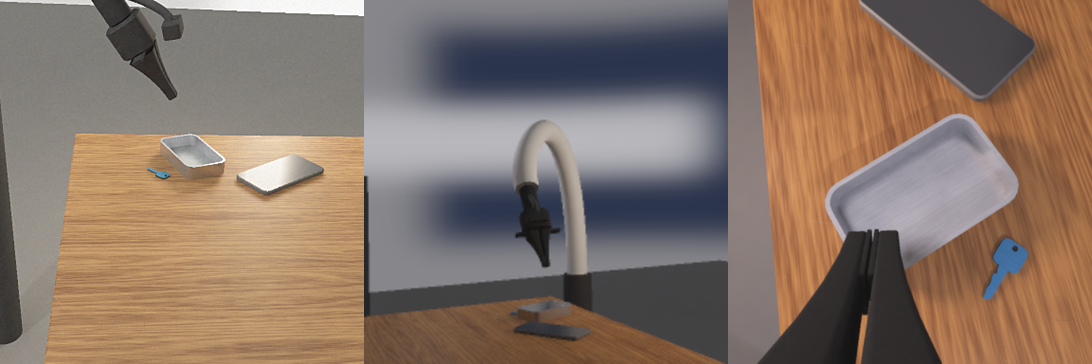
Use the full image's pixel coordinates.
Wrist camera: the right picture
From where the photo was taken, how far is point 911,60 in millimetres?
242

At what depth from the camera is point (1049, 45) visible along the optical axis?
0.784 feet

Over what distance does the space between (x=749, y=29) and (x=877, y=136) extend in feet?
3.76

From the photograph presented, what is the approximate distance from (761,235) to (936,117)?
83.3 cm

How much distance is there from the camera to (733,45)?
1051mm

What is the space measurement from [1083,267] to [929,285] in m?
0.11

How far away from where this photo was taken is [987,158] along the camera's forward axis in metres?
0.21

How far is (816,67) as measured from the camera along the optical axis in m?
0.24

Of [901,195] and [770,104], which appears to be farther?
[770,104]

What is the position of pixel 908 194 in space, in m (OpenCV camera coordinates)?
(-0.001, 0.009, 0.211)

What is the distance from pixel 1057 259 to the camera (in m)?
0.20

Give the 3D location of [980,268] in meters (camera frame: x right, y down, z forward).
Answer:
(0.049, 0.060, 0.199)

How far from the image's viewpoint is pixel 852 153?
0.23m

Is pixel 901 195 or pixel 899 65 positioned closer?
pixel 901 195

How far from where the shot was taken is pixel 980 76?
8.90 inches

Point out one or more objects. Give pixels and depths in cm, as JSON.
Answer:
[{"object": "phone", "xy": [957, 40], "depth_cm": 23.5}, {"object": "tray", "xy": [926, 188], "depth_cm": 21.2}, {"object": "key", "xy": [1005, 264], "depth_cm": 19.7}]

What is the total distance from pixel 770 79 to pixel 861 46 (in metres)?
0.08
